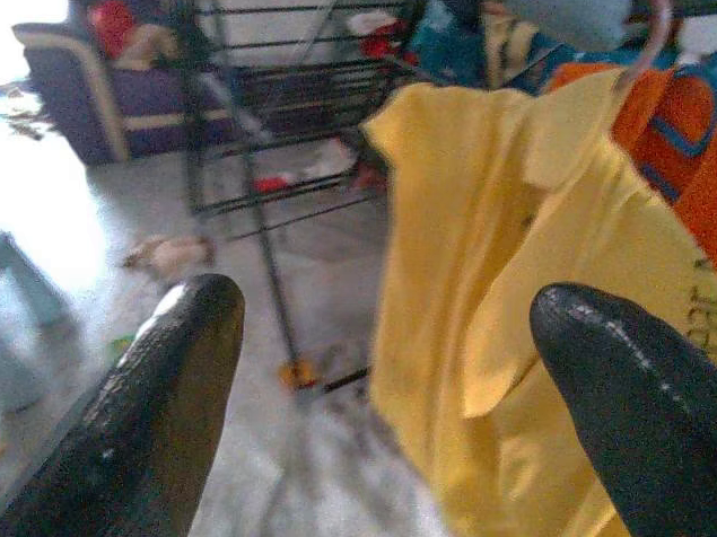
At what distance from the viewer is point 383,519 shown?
32.44 inches

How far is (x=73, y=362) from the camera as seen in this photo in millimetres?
1012

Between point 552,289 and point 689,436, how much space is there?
4.0 cm

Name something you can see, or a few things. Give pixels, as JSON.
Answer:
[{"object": "yellow shirt", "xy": [522, 324]}]

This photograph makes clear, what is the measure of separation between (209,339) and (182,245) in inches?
47.56

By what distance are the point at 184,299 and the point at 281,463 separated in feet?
2.882

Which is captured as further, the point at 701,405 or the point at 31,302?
the point at 31,302

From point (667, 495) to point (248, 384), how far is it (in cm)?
99.2

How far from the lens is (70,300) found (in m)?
1.154

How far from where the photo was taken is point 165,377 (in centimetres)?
6.6

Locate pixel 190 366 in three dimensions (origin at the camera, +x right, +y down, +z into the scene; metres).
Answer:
(-0.026, 0.015, 0.071)

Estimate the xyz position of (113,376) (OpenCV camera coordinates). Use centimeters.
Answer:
(-3.4, 1.5, 6.5)

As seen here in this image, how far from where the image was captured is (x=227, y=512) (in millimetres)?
811

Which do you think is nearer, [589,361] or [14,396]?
[589,361]

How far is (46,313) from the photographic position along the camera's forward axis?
3.552 feet

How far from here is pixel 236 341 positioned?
98 millimetres

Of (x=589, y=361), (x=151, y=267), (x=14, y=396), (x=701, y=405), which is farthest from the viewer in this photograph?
(x=151, y=267)

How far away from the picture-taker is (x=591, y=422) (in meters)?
0.082
